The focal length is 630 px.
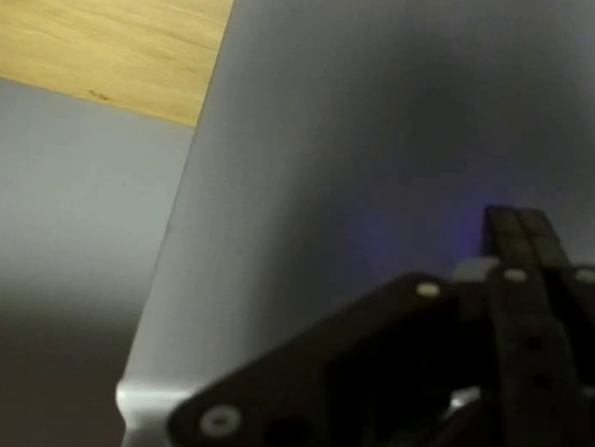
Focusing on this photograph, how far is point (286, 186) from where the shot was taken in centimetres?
18.1

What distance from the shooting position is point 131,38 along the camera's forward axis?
0.845 metres

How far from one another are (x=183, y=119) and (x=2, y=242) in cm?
37.7

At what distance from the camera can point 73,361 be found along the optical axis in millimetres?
974

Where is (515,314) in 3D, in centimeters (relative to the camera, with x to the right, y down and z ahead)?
(3.9, 1.6, 10.9)

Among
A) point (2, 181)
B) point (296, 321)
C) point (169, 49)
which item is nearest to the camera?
point (296, 321)

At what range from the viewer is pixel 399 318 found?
0.115 m

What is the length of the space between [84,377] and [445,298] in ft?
3.028

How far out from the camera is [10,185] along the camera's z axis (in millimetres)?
1131

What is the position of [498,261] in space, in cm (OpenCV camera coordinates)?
(4.5, 0.9, 13.5)

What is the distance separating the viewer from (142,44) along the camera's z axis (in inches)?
33.55

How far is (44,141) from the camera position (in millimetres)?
1175

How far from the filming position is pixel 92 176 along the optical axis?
3.794ft

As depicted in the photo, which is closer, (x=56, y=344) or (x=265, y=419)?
(x=265, y=419)

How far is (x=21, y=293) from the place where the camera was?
1.036m

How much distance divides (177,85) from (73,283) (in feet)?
1.226

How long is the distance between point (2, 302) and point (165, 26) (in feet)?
1.643

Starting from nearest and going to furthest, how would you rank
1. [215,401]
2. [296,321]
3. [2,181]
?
[215,401]
[296,321]
[2,181]

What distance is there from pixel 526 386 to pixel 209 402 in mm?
47

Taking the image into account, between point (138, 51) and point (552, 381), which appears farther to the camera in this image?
point (138, 51)

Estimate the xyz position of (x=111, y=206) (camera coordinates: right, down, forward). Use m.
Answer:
(-0.314, -0.031, 1.136)

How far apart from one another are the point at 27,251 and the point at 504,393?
1087mm
